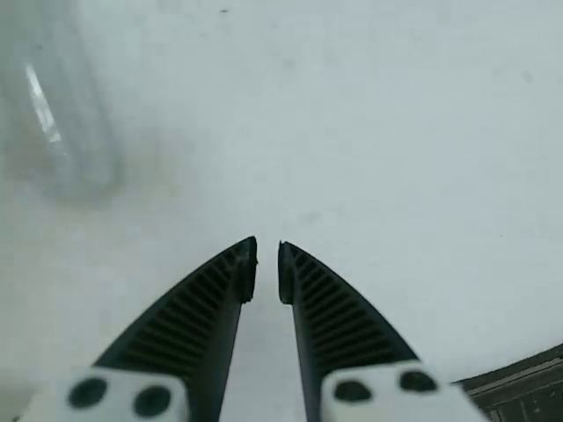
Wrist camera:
Camera distance of the spot at (53, 166)? Measure in meters. A rough figure will do.
Answer: 0.19 m.
is the spot at (76, 180) more distant from the lens than the spot at (493, 207)
Reply YES or NO.
Answer: NO.
How far into the scene is the table seen at (395, 132), counting from the camera? Measure in meters. A rough figure will do.
Answer: 0.20 m.
Judging by depth only, is the spot at (448, 346) nearer to the viewer than the spot at (332, 285)? Reply YES or NO.
Answer: NO.
The spot at (435, 35) — depth? Measure in meters. A rough figure will do.
Answer: 0.19 m.
Check whether the distance from the camera to the spot at (79, 242) exceeds 0.1 m. Reply YES or NO.
Answer: YES.
From the spot at (493, 207), how far is the table seen at (395, 132)? Measure in meters. A rough figure will do.
Answer: 0.08 m.
